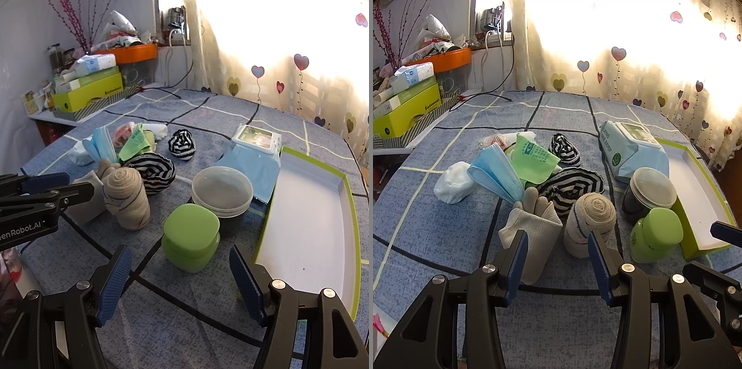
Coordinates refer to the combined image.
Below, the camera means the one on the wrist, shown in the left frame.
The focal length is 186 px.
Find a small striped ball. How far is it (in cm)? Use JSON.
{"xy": [182, 144], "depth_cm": 33.4}
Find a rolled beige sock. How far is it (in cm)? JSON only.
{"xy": [127, 197], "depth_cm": 18.7}
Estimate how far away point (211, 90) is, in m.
0.62
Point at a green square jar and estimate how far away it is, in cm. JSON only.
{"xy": [192, 236], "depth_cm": 16.1}
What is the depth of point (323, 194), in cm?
26.2
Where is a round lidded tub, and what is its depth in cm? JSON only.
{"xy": [222, 190], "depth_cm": 20.0}
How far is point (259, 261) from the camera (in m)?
0.19
